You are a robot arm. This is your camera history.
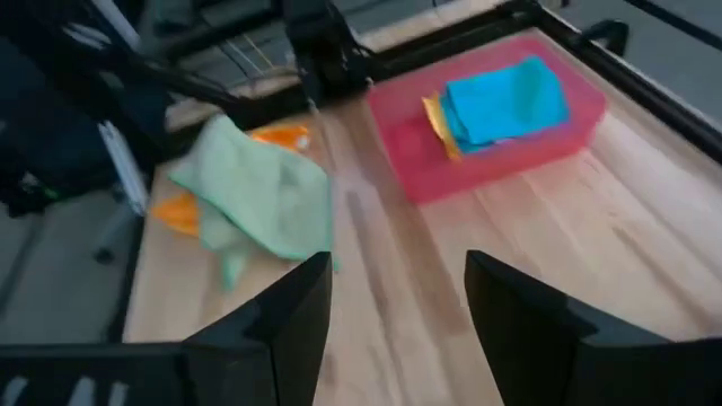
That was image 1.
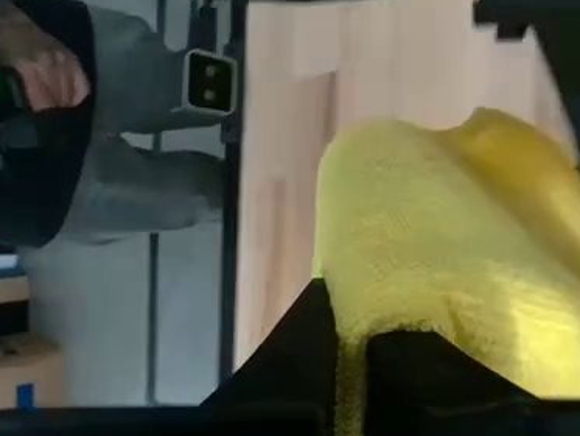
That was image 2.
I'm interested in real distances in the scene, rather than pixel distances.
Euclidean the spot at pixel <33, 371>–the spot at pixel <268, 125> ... 273.1 cm
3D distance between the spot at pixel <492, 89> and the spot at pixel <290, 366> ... 23.5 cm
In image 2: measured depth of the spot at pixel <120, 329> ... 221.2 cm
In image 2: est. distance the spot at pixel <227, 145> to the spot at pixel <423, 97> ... 17.6 cm
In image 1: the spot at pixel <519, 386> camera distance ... 7.6 cm
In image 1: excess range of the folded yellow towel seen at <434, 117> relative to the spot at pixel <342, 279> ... 9.4 cm
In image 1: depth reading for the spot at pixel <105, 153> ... 68.6 cm
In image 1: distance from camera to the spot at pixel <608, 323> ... 6.3 cm
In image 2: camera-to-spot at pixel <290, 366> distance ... 6.7 cm
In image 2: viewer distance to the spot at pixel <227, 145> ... 40.8 cm
